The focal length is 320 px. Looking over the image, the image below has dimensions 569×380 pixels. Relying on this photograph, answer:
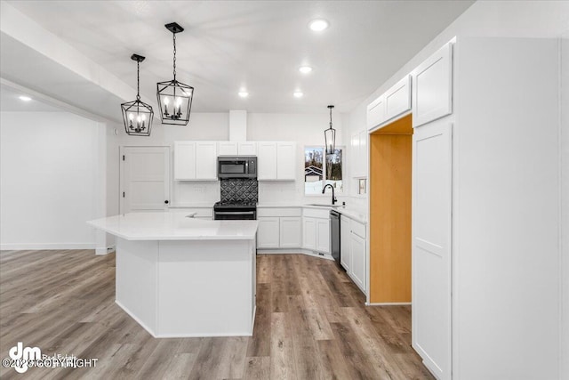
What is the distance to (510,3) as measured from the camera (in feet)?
7.20

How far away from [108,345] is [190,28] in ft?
9.32

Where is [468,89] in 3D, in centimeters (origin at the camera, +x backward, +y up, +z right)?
(-187, 59, 107)

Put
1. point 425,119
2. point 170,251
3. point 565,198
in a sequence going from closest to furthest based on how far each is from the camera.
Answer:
point 565,198 → point 425,119 → point 170,251

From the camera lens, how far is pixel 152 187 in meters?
6.46

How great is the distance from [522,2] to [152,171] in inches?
241

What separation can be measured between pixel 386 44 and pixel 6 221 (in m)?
7.30

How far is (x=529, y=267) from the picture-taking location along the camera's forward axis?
1854 mm

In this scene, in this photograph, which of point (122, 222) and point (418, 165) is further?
point (122, 222)

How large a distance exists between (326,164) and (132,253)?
4.31m

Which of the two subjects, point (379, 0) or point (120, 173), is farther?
point (120, 173)

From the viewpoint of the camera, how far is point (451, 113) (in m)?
1.92

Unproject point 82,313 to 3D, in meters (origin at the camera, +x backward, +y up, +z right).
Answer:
(-3.22, -1.24, -2.04)

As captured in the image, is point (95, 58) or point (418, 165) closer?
point (418, 165)

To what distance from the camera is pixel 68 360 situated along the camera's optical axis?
2.37 metres

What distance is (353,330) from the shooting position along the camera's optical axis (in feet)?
9.44

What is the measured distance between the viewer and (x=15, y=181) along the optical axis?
618cm

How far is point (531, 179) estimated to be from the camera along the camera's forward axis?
1.86 m

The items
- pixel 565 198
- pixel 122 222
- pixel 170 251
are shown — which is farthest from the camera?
pixel 122 222

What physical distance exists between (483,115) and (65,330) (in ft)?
12.0

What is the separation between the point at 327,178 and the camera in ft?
21.4

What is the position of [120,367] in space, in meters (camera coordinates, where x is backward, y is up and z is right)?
(-2.28, -1.27, -1.17)

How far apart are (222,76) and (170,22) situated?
1460mm
